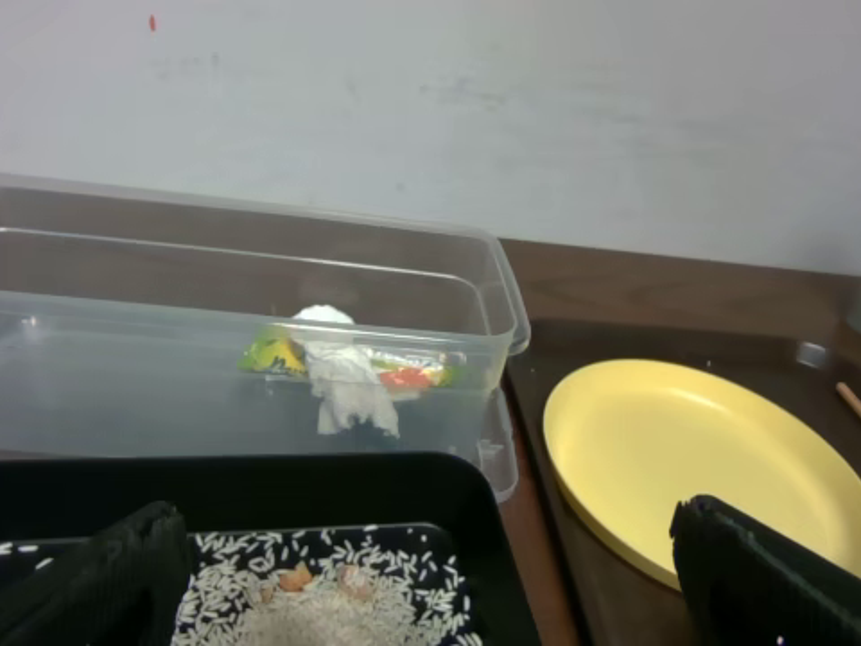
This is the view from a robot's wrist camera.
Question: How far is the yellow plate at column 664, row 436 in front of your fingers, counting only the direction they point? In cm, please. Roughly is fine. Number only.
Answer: 23

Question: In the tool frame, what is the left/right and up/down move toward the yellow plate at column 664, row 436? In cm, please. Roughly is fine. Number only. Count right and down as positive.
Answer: 15, 15

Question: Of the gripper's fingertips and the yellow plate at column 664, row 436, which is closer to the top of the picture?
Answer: the yellow plate at column 664, row 436

